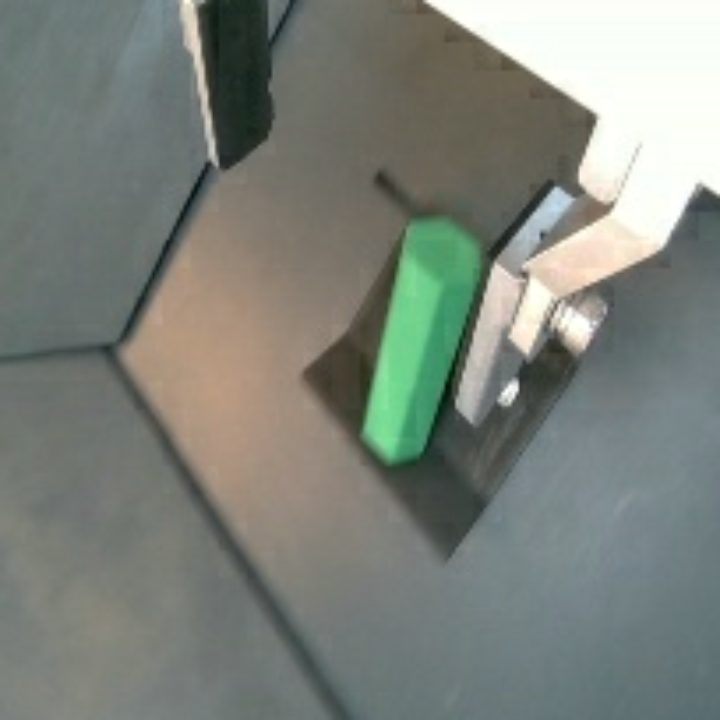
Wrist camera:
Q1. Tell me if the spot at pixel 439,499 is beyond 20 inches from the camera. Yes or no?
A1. No.

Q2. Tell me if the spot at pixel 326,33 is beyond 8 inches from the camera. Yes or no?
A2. Yes.

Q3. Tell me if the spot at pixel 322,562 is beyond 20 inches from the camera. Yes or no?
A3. No.

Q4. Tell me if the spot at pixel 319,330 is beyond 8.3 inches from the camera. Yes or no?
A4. Yes.

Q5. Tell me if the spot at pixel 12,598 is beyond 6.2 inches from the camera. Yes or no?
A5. Yes.

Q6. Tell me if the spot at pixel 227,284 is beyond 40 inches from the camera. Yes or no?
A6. No.

